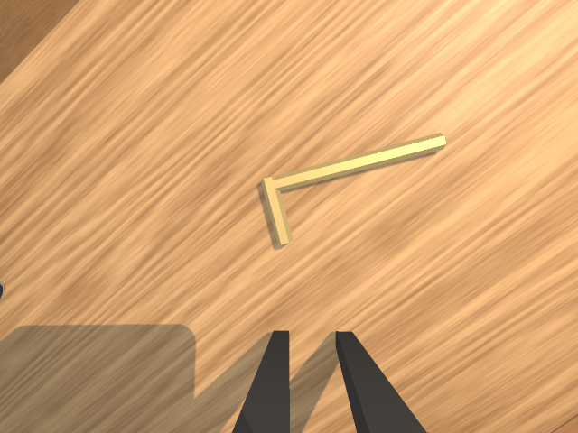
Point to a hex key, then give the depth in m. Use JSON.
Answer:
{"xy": [336, 170], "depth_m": 0.100}

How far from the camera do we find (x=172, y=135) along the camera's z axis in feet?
0.348

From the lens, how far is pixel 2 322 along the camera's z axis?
0.391ft

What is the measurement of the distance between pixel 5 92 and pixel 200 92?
7.3 cm

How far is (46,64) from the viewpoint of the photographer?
0.105 m

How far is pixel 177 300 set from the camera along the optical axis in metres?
0.114

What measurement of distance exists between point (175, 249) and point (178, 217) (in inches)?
0.49

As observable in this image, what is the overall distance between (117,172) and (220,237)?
1.79 inches

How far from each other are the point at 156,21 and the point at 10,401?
0.166 meters

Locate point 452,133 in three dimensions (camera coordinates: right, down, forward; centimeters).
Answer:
(5.7, -2.9, 10.1)

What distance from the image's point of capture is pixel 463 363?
0.112m

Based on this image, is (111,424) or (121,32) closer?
(121,32)

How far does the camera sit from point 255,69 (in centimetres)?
10.2

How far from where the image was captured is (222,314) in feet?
0.374

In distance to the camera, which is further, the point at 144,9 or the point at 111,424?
the point at 111,424

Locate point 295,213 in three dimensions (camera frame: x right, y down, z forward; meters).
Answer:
(0.003, -0.001, 0.108)

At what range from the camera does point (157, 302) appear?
11.5 centimetres
